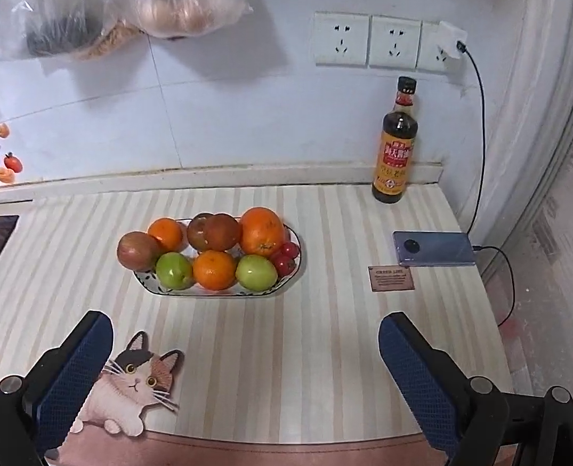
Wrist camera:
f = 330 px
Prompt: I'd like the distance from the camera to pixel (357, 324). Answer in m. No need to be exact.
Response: Pixel (357, 324) sits about 0.47 meters away.

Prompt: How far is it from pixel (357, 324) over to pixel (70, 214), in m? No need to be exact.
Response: approx 0.63 meters

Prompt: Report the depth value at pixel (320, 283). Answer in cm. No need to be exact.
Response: Maybe 52 centimeters.

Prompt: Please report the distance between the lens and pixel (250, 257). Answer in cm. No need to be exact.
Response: Approximately 48 centimeters.

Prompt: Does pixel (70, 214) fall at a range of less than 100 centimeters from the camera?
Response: Yep

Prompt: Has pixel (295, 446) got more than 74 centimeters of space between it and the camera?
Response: Nope

